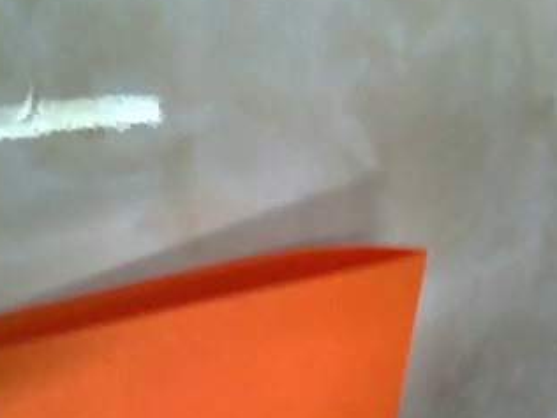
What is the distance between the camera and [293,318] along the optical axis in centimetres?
14.2

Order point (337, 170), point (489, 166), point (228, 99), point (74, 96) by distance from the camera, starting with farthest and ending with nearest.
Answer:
1. point (489, 166)
2. point (337, 170)
3. point (228, 99)
4. point (74, 96)

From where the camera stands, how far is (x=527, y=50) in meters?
0.202

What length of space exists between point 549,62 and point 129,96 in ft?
0.469

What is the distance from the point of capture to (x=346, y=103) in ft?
0.506

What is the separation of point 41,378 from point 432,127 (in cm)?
11.2

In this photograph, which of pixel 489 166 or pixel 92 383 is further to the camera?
pixel 489 166

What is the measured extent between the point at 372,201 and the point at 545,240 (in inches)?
3.70

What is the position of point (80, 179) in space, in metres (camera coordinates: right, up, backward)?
(-0.032, 0.005, -0.115)

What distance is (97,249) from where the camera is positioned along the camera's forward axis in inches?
4.66

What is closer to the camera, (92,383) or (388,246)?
(92,383)

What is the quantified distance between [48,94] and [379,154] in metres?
0.081

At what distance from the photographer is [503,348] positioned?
8.74 inches

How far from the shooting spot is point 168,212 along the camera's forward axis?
5.00 inches

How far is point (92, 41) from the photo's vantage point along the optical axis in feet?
0.371

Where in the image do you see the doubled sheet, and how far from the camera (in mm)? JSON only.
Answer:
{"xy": [208, 408], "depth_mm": 133}

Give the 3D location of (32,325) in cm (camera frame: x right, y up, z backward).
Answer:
(-3.9, -1.9, -11.1)

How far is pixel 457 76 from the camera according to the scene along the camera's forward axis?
180mm
